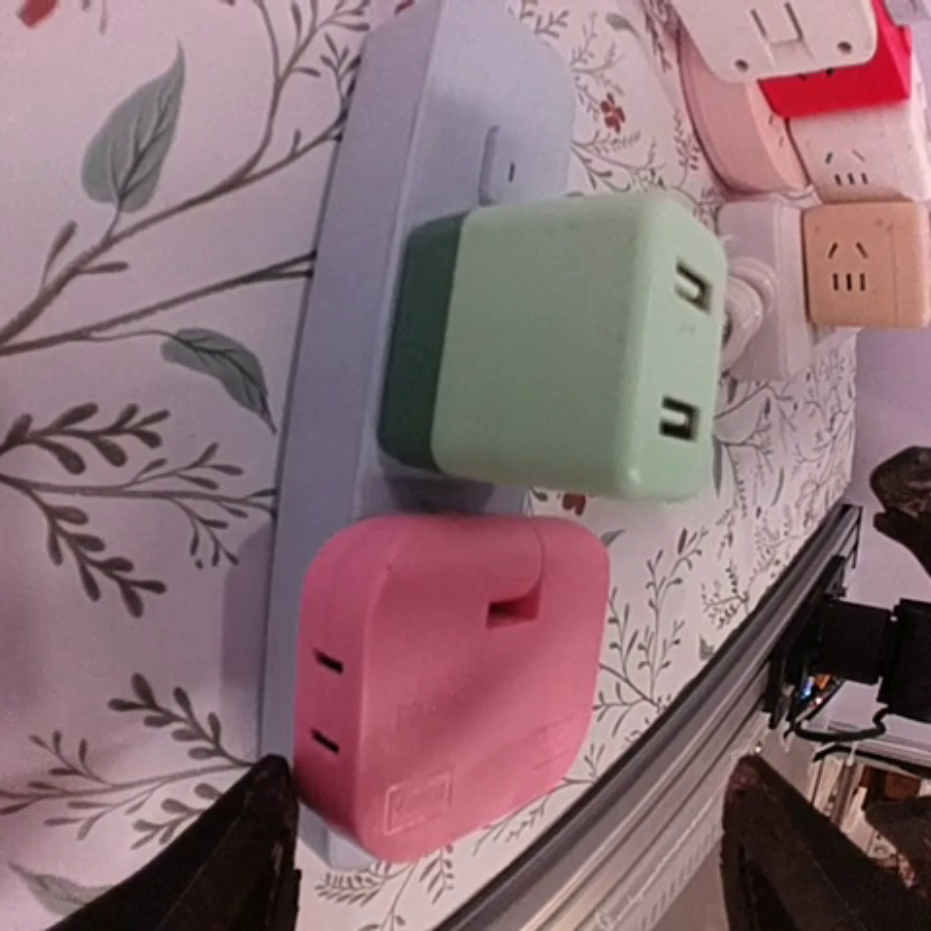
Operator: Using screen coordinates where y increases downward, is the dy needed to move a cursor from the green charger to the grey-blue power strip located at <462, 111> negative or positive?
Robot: negative
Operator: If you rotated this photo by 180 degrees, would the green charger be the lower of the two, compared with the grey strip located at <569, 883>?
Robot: yes
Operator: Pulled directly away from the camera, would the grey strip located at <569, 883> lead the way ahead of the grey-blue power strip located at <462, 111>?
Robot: yes
